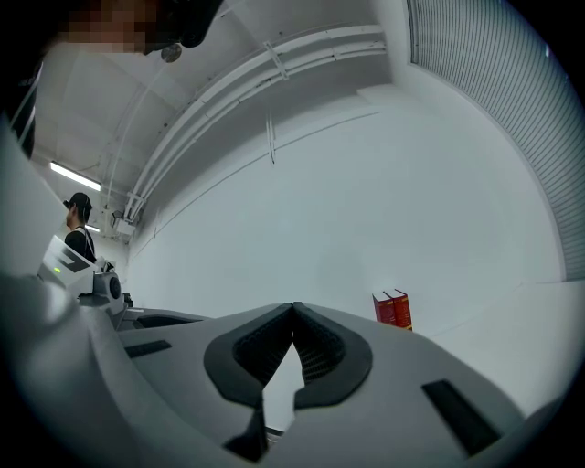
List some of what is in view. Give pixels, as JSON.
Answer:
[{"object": "person", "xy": [80, 224]}]

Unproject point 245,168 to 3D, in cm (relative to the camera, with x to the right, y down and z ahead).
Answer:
(-40.8, -56.8, 108.7)

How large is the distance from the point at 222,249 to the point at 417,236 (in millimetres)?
1172

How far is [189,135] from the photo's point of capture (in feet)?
3.591

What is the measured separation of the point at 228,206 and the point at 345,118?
1.140m

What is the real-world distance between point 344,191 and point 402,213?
1.018 ft

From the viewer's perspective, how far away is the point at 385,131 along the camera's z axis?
660mm

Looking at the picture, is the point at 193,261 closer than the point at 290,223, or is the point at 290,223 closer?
the point at 290,223

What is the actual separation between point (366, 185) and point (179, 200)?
2169 mm

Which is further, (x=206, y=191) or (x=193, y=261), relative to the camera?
(x=206, y=191)

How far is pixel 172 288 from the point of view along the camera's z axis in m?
1.186

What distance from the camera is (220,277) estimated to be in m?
0.893

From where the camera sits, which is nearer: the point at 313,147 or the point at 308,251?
the point at 308,251

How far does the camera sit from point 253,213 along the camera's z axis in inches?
35.71

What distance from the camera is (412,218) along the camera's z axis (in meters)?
0.514

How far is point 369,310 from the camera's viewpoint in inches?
19.94

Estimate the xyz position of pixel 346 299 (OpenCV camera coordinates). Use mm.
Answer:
(240, 288, 558)

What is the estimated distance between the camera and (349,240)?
0.618 m
